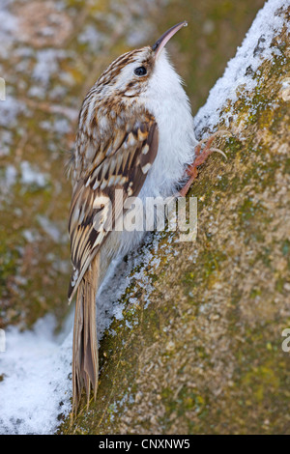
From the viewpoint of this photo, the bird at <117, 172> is 204 millimeters away.
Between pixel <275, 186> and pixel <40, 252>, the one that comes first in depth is pixel <275, 186>.
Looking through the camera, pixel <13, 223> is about 276 millimeters away.
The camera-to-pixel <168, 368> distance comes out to 173 millimeters.
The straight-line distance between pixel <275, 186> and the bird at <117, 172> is 54 millimeters.
